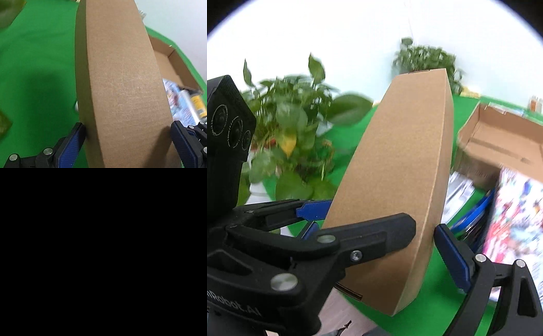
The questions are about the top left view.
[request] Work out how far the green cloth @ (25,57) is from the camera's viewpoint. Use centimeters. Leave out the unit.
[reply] 28.2
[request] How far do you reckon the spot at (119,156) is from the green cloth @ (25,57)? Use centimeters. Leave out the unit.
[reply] 29.9
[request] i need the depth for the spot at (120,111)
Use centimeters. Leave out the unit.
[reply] 11.6
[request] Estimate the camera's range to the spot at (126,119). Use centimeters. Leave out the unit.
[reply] 11.4
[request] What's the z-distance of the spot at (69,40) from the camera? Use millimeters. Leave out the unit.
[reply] 401
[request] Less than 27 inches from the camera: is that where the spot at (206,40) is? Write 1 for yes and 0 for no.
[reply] 0
